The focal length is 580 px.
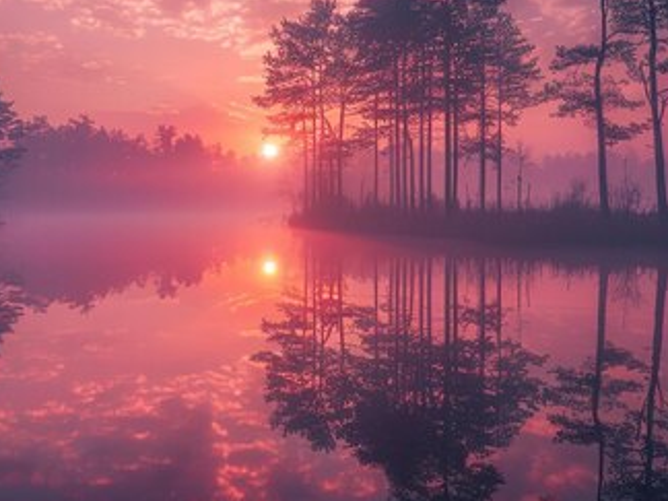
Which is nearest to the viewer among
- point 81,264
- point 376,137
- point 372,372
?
point 372,372

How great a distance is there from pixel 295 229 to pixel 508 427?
116ft

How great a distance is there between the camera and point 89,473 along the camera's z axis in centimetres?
467

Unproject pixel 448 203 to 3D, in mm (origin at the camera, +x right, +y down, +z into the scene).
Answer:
(5500, -2409, 29535)

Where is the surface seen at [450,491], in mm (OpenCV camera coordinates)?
(839, 1784, 4641)

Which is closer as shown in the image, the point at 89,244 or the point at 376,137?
the point at 89,244

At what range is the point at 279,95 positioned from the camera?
41.8 metres

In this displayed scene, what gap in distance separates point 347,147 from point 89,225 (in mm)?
22448

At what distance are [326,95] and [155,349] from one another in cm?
3527

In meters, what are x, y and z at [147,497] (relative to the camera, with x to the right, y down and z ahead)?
(-1.40, 1.83, 4.35)

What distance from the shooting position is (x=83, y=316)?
1104cm

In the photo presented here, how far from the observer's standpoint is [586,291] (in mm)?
14181

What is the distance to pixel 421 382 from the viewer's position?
284 inches

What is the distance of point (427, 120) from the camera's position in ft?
121

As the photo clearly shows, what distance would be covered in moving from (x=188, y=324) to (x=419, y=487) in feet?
22.3

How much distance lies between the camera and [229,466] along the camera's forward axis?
4.98 m

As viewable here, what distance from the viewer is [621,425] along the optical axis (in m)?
6.10

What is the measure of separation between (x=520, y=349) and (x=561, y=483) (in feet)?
13.9

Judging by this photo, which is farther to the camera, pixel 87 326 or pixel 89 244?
pixel 89 244

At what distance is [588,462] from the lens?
5.25 meters

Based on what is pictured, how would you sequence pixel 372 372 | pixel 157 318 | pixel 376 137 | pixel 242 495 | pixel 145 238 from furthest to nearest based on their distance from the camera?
pixel 376 137
pixel 145 238
pixel 157 318
pixel 372 372
pixel 242 495

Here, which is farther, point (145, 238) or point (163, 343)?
point (145, 238)

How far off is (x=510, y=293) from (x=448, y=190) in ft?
52.3
